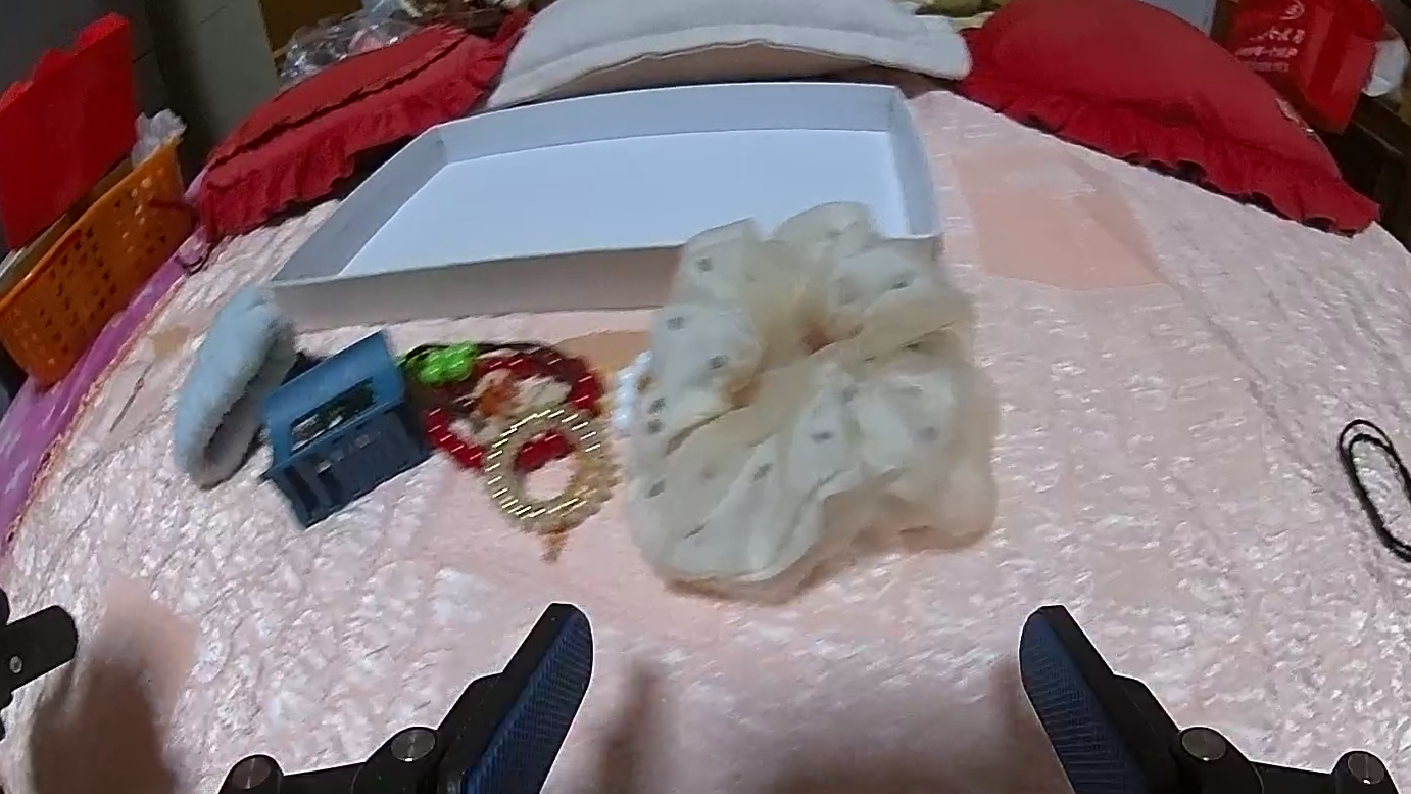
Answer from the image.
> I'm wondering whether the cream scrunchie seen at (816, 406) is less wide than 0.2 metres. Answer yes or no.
yes
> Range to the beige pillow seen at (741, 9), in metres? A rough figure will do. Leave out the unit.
0.39
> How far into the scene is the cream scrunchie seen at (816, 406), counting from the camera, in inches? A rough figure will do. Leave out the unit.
6
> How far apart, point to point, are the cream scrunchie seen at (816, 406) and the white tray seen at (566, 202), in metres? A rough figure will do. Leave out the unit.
0.25
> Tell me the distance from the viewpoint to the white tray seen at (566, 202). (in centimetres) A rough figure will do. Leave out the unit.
32
